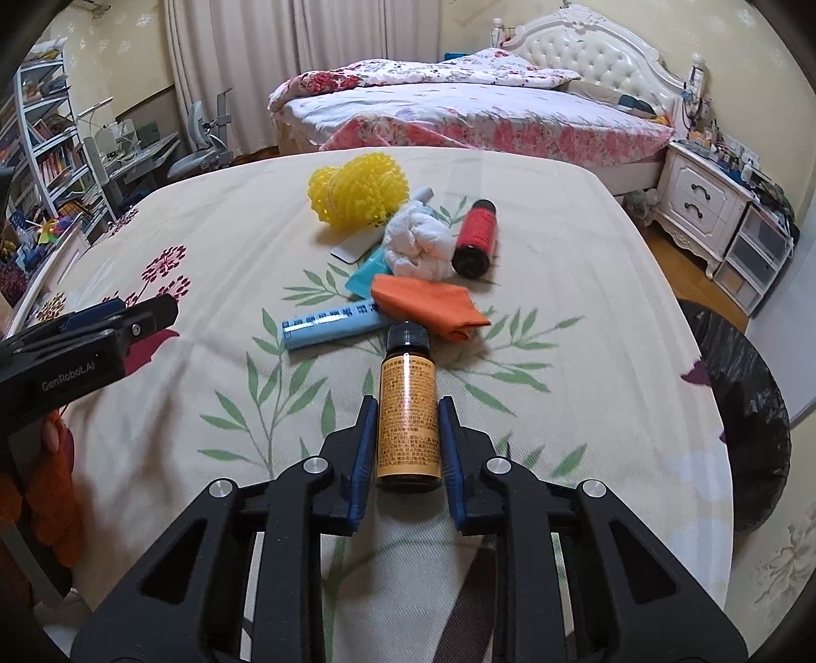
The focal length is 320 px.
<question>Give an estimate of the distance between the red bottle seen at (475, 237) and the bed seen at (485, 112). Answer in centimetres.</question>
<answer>67.2 cm</answer>
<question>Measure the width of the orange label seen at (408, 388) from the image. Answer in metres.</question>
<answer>0.020 m</answer>
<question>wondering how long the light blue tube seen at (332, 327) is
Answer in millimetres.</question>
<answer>50 mm</answer>
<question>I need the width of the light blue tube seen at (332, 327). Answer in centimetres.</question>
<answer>1.6 cm</answer>
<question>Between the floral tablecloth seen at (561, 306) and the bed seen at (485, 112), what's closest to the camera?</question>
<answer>the floral tablecloth</answer>
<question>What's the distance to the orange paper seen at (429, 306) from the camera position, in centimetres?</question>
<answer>14.8 cm</answer>
